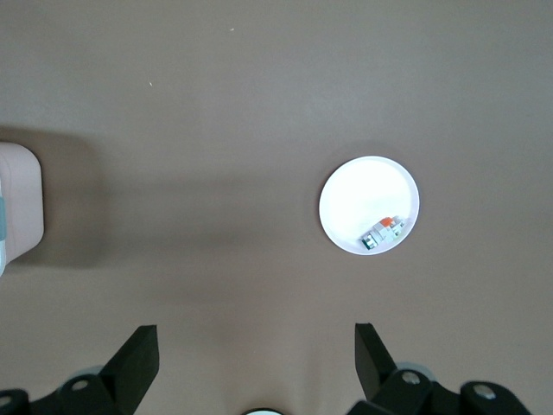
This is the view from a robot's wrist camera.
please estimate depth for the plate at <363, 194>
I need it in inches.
24.4
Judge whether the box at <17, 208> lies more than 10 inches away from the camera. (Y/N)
Y
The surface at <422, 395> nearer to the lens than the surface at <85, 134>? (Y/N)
Y
